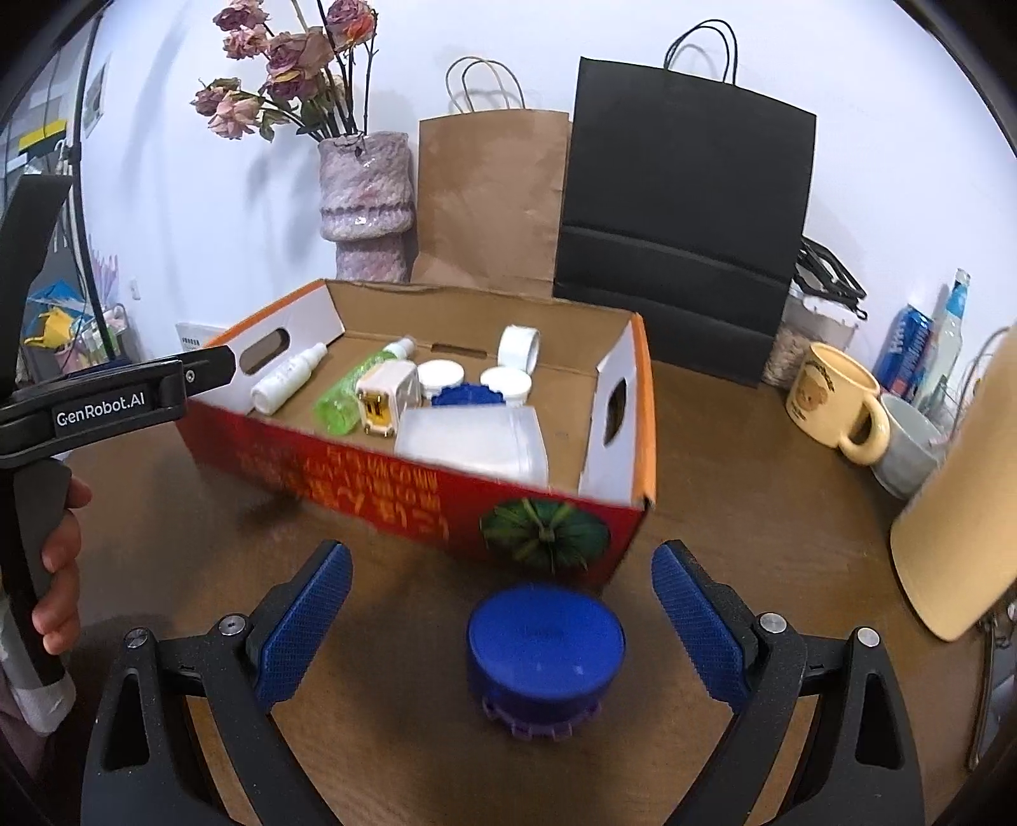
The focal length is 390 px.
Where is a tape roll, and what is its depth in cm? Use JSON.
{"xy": [520, 342], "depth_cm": 31.7}
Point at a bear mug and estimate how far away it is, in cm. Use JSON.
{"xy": [834, 394], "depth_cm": 27.2}
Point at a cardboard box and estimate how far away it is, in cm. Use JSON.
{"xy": [429, 500], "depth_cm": 17.4}
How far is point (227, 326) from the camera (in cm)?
80.3
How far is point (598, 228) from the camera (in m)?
0.351
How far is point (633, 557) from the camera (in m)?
0.206
